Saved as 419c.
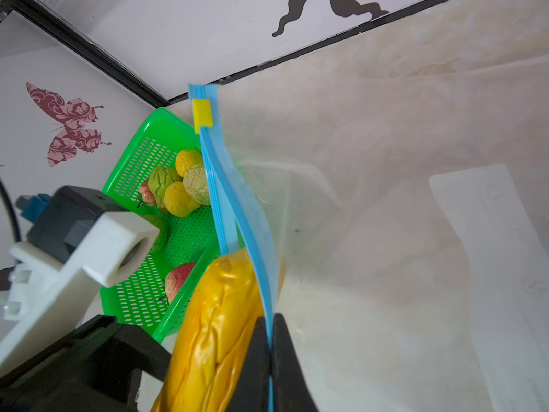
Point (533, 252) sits eighteen centimetres from the camera.
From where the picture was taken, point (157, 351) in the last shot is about fifteen centimetres away.
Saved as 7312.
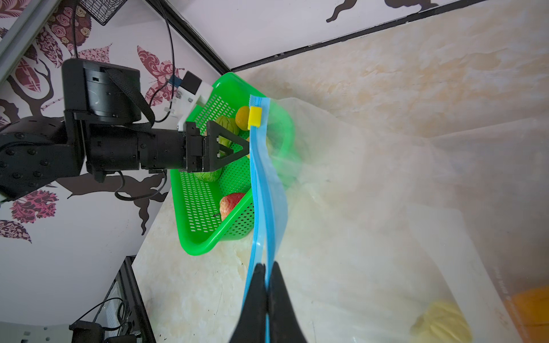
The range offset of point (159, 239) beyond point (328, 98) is nineteen centimetres.
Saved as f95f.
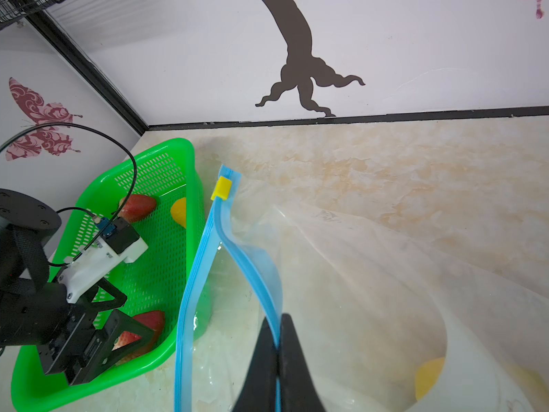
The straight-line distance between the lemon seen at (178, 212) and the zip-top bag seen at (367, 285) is thirty-four centimetres.
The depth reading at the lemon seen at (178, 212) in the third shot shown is forty-three centimetres.
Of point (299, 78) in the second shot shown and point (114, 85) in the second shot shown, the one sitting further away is point (299, 78) in the second shot shown.
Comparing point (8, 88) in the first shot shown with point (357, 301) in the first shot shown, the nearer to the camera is point (357, 301) in the first shot shown.
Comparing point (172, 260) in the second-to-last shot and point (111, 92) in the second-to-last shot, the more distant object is point (172, 260) in the second-to-last shot.
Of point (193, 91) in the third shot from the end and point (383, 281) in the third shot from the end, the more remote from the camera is point (383, 281) in the third shot from the end.
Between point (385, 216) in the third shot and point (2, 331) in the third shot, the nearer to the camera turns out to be point (2, 331) in the third shot.
